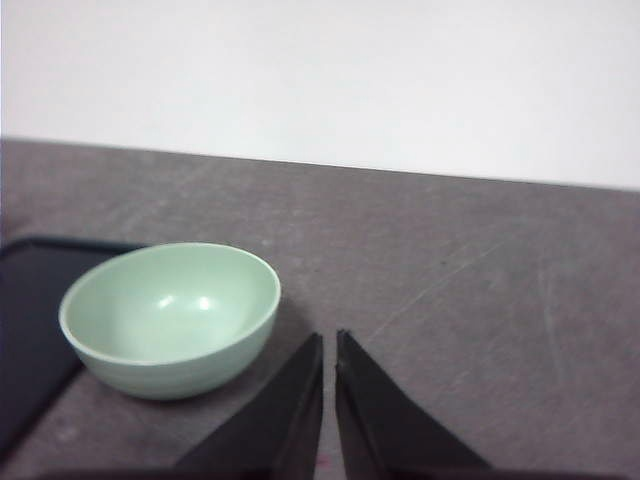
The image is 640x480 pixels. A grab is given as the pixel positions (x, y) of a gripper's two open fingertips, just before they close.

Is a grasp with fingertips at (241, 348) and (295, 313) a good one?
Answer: No

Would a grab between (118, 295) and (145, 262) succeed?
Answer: No

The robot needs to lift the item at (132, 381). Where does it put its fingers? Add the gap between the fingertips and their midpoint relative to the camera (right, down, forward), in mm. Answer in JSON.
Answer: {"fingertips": [[223, 323], [313, 330]], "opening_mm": 65, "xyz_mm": [-43, 63, 323]}

